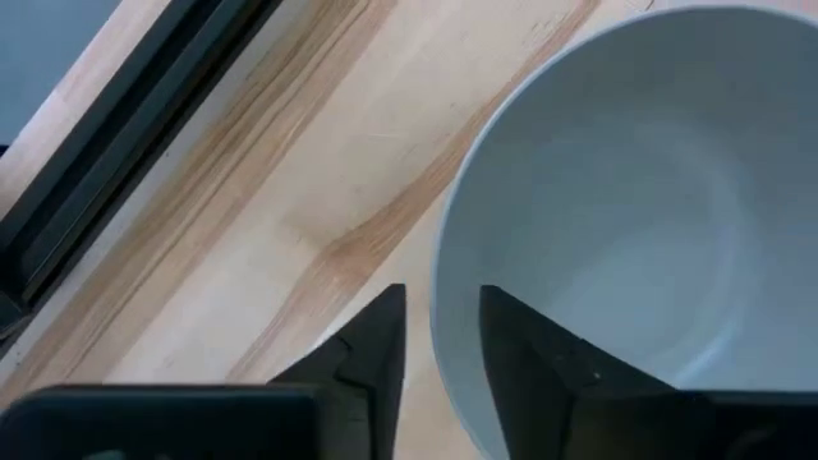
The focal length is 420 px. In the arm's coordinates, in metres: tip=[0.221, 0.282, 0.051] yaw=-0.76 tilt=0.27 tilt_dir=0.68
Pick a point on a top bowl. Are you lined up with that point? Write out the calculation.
Top bowl: at (632, 215)
Spot straight below the gripper: (438, 281)
Offset right in the picture ≈ 0.083 m
Offset up in the picture ≈ 0.021 m
Picture right, in the arm's axes = (cos(yaw), sin(yaw)) = (cos(-0.76), sin(-0.76)) = (0.725, -0.689)
Picture up, in the arm's axes = (-sin(yaw), cos(yaw)) = (0.689, 0.725)
Move = offset right * picture right + offset up * picture up = 0.083 * (0.725, -0.689) + 0.021 * (0.689, 0.725) = (0.075, -0.042) m
Goal = tip + move = (0.221, 0.282) + (0.075, -0.042) = (0.296, 0.240) m
Length of the move = sqrt(0.075^2 + (-0.042)^2) = 0.086 m
Lined up (within 0.02 m)? 0.086 >= 0.02, so no
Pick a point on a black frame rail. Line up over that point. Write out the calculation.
Black frame rail: at (202, 31)
Spot straight below the gripper: (438, 281)
Offset right in the picture ≈ -0.085 m
Offset up in the picture ≈ 0.091 m
Picture right, in the arm's axes = (cos(yaw), sin(yaw)) = (cos(-0.76), sin(-0.76)) = (0.725, -0.689)
Picture up, in the arm's axes = (-sin(yaw), cos(yaw)) = (0.689, 0.725)
Move = offset right * picture right + offset up * picture up = -0.085 * (0.725, -0.689) + 0.091 * (0.689, 0.725) = (0.001, 0.125) m
Goal = tip + move = (0.221, 0.282) + (0.001, 0.125) = (0.222, 0.407) m
Length of the move = sqrt(0.001^2 + 0.125^2) = 0.125 m
Already lined up (within 0.02 m)? 0.125 >= 0.02, so no
